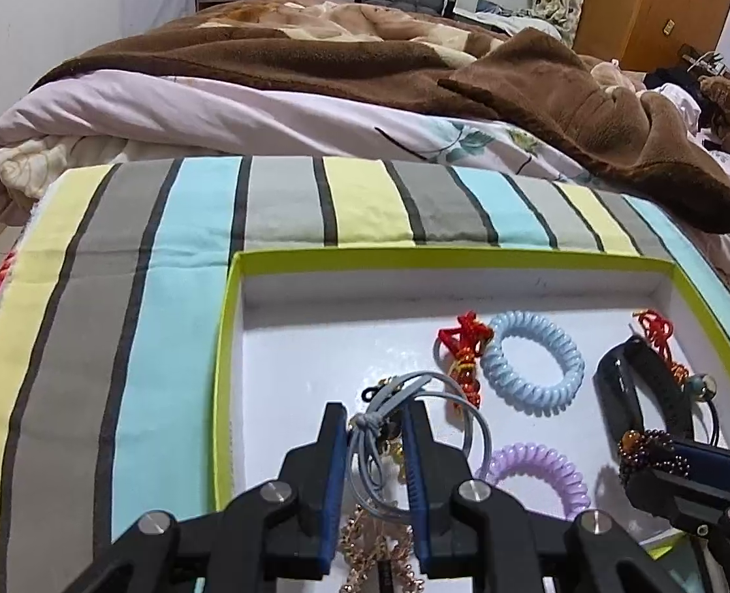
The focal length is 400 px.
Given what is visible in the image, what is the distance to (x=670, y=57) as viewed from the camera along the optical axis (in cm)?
127.5

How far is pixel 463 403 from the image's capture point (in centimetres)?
14.4

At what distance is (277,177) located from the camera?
25.3cm

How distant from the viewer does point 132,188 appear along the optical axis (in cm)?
22.8

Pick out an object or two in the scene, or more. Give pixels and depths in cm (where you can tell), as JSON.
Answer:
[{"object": "grey hair tie", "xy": [469, 430]}, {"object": "gold clip", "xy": [378, 580], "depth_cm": 10.5}, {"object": "striped cloth", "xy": [116, 319], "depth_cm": 16.5}, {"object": "brown blanket", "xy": [378, 51], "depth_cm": 57.6}]

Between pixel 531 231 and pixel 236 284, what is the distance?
0.643 ft

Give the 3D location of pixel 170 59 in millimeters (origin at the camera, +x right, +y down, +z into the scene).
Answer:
(-269, -330, 438)

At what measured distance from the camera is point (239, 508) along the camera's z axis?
71 millimetres

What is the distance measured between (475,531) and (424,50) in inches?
28.98

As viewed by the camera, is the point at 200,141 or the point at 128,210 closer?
the point at 128,210

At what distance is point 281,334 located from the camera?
0.174m

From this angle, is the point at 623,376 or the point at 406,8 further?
the point at 406,8

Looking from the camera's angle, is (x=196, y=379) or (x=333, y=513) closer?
(x=333, y=513)

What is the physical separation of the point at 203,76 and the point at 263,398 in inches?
18.97

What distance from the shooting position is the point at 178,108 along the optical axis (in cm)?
39.7

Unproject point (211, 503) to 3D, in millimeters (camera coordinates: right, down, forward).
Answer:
(-55, 72, 121)

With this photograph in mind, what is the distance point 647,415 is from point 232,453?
202mm

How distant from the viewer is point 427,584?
4.35 inches
